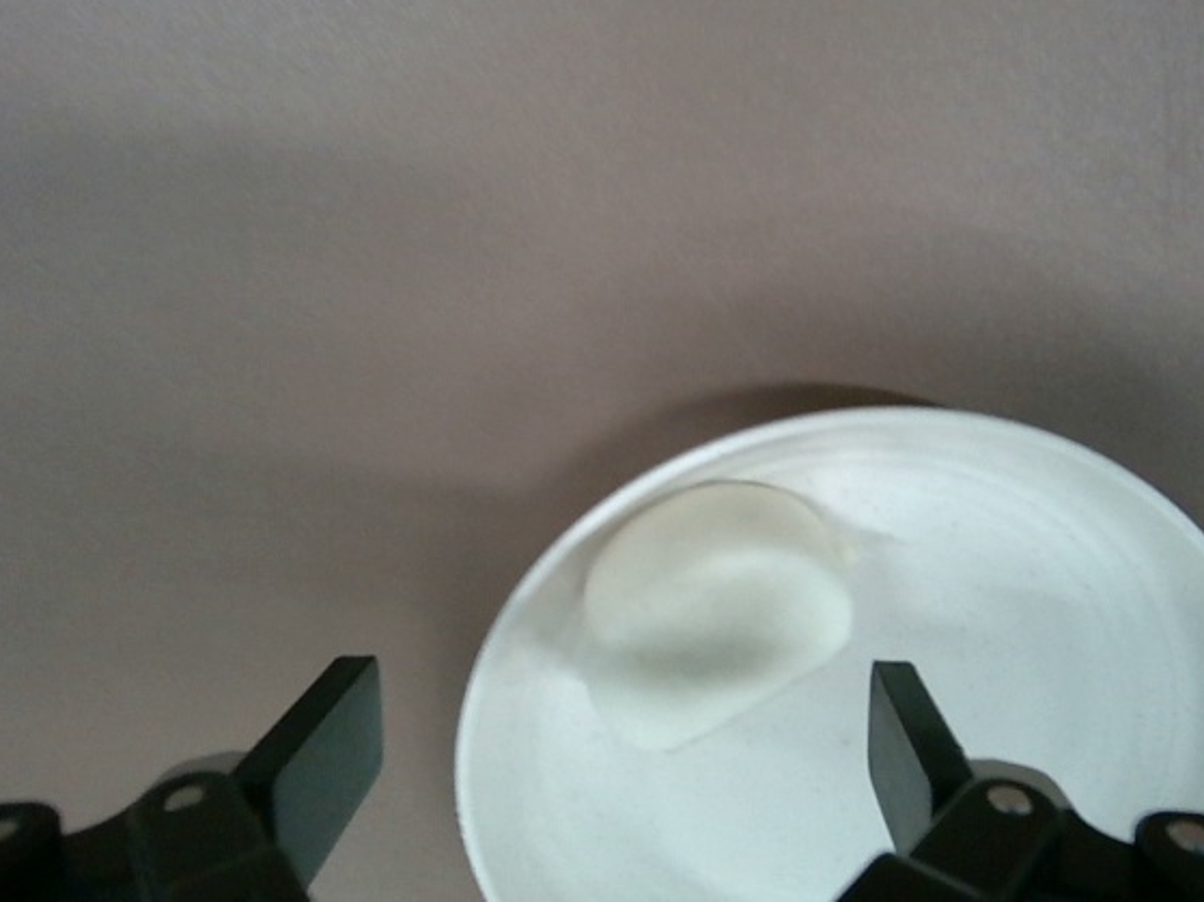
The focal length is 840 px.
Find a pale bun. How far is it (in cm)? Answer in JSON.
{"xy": [718, 612], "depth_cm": 19.8}
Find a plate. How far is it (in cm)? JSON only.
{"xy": [1058, 580], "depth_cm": 20.7}
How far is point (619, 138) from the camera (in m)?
0.185
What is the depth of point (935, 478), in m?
0.199
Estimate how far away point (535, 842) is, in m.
0.211
